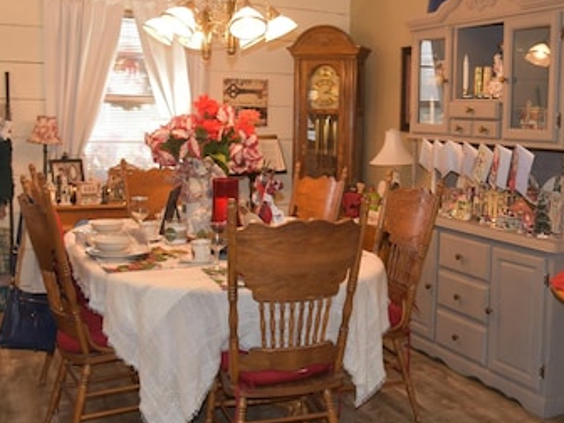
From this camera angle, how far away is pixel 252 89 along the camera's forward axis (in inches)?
233

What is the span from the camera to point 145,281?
280cm

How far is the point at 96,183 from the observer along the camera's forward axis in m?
5.30

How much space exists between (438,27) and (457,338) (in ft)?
5.59

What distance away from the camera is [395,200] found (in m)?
3.57

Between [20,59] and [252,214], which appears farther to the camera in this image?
[20,59]

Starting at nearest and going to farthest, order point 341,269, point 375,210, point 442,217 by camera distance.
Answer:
1. point 341,269
2. point 442,217
3. point 375,210

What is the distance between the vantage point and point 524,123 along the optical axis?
371 cm

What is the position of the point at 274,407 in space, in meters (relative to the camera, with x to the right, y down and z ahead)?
(-0.03, 0.93, 3.70)

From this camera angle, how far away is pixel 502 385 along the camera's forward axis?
3.81m

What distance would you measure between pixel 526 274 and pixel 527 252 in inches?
4.1

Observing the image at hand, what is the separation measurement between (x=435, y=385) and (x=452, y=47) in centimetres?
179

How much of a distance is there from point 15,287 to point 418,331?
220 centimetres

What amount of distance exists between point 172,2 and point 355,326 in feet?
11.5

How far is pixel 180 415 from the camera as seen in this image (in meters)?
2.76

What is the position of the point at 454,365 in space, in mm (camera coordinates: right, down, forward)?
(930, 829, 4153)

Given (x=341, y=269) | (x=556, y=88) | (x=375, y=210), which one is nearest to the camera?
(x=341, y=269)

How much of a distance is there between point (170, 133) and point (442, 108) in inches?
67.4

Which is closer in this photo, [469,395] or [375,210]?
[469,395]

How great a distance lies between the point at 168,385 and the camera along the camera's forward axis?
109 inches

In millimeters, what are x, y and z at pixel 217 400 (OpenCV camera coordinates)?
(-269, 792, 3273)

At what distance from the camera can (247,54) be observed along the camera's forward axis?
5.89m

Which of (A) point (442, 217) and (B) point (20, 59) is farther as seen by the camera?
(B) point (20, 59)
